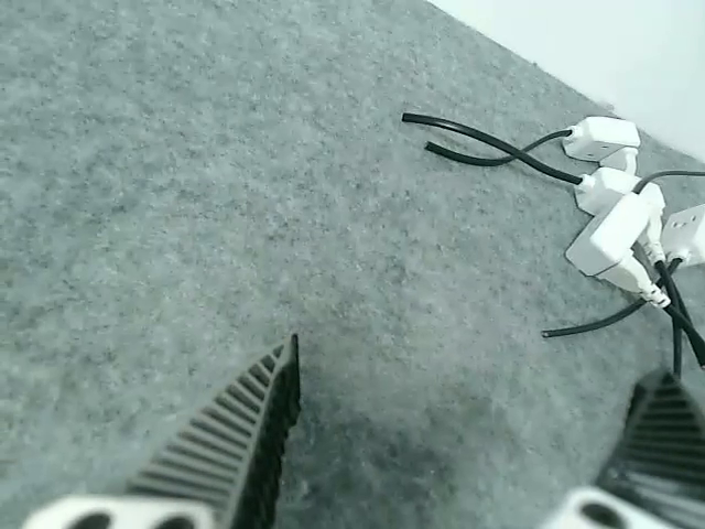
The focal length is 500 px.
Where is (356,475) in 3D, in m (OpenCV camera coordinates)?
(0.002, 0.076, 0.180)

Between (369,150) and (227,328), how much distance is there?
13.5cm

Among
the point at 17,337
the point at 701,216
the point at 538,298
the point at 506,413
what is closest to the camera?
the point at 17,337

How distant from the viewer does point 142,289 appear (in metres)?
0.18

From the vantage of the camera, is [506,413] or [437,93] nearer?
[506,413]

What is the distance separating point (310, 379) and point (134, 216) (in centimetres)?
9.3

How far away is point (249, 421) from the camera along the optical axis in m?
0.10

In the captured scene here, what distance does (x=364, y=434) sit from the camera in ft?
0.62

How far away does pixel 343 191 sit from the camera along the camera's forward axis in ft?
0.81

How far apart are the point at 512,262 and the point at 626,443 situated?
0.644 feet

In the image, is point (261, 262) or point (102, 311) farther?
point (261, 262)

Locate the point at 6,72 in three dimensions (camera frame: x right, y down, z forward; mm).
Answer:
(-140, -79, 201)

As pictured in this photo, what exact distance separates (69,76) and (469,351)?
21.4 cm

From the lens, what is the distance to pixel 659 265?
30.6 cm

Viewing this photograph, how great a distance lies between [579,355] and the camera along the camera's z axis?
26.2 centimetres

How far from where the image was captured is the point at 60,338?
16.1 centimetres

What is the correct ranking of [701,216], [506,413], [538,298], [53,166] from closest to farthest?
[53,166] → [506,413] → [538,298] → [701,216]

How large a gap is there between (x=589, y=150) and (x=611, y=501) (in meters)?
0.34

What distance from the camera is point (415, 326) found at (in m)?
0.23

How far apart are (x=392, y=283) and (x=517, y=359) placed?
2.84 inches

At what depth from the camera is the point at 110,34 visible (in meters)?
0.23

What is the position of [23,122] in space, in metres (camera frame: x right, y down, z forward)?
(-0.127, -0.056, 0.193)

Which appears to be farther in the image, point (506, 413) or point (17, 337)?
point (506, 413)
